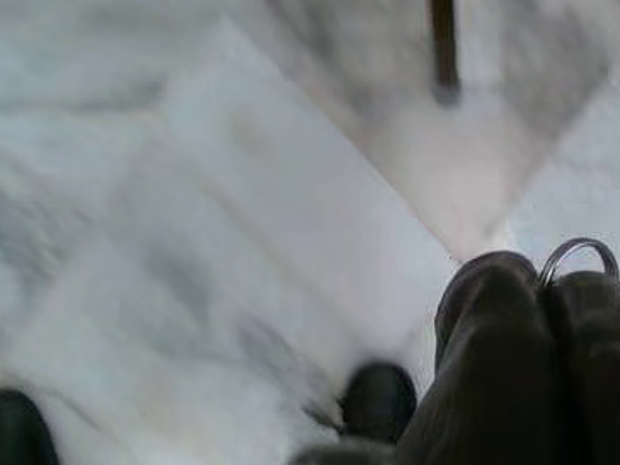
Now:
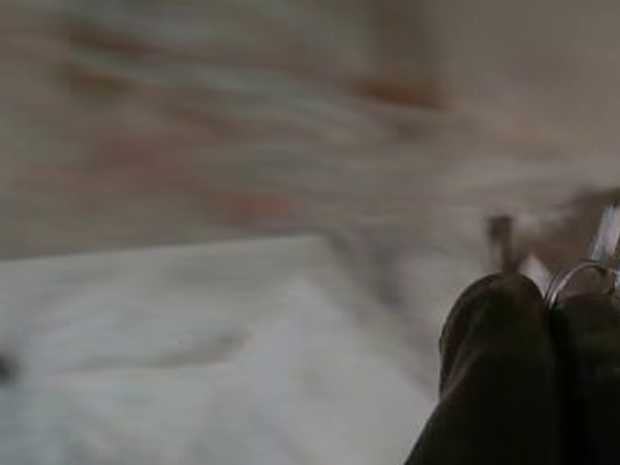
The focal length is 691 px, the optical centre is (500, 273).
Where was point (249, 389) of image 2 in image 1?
[173, 137]
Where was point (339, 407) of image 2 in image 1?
[269, 159]
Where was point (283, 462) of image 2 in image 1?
[212, 212]
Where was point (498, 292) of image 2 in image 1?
on the gripper
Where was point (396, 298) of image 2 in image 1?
[325, 50]
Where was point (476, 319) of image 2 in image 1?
on the gripper
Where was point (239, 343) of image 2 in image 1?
[160, 90]
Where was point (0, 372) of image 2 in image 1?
out of view
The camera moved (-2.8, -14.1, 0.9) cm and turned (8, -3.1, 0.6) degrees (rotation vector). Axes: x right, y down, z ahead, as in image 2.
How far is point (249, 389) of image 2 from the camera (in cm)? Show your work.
Match in image 1: (173, 137)
Lens distortion: small
With the camera's turn undone = (173, 137) rotated by (-8, 3.1, -0.6) degrees = (222, 240)
Shift in y = 240 - 389 = -149 px
Pixels from centre = 240 - 273 = -33 px
Depth = (focal length * move down - pixels from centre * move ahead) / shift = (691 * (-14.1) - (-33) * 0.9) / (-149) = (-9743.1 - (-29.7)) / (-149) = -9713.4 / (-149) = 65.2 cm
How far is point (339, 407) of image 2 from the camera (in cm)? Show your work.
Match in image 1: (269, 159)
Lens distortion: small
With the camera's turn undone = (269, 159) rotated by (-8, 3.1, -0.6) degrees = (312, 260)
Shift in y = 260 - 407 = -147 px
Pixels from centre = 260 - 273 = -13 px
Depth = (focal length * move down - pixels from centre * move ahead) / shift = (691 * (-14.1) - (-13) * 0.9) / (-147) = (-9743.1 - (-11.7)) / (-147) = -9731.4 / (-147) = 66.2 cm
